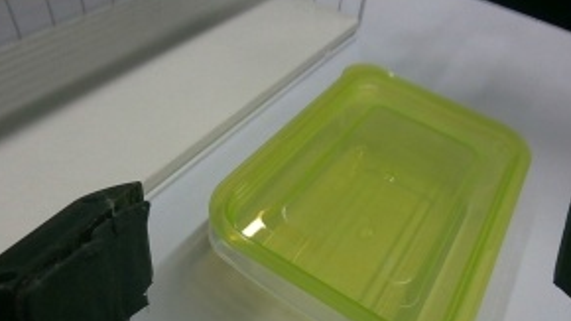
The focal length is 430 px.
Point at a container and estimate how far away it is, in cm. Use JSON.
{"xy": [361, 211], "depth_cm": 24.3}
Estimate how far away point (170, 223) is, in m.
0.221
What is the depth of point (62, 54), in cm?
28.0
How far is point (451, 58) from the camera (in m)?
0.383
